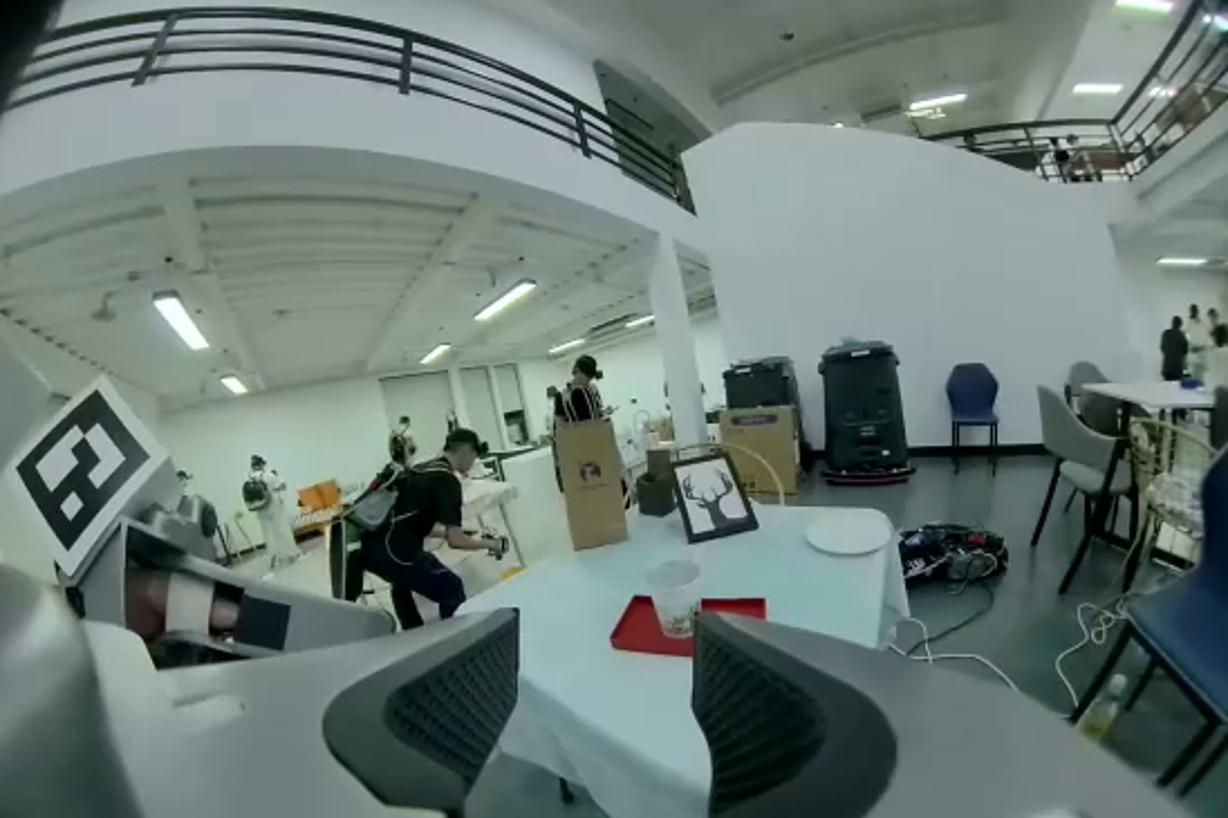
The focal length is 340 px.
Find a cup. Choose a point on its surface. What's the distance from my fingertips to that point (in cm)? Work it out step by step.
Where the fingertips would meet: at (586, 611), depth ≈ 10.7 cm
Cup: at (677, 577), depth ≈ 43.0 cm
Ahead = object depth - fingertip depth = 43.0 - 10.7 = 32.3 cm
Right of the fingertips ≈ 10.1 cm
Down from the fingertips ≈ 11.3 cm
Total distance = sqrt(ahead^2 + right^2 + down^2) = sqrt(32.3^2 + 10.1^2 + 11.3^2) = 35.7 cm
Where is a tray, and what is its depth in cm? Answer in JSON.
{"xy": [637, 633], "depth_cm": 42.9}
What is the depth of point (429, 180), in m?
1.412
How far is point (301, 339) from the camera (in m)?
3.253
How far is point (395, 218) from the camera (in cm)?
194.9
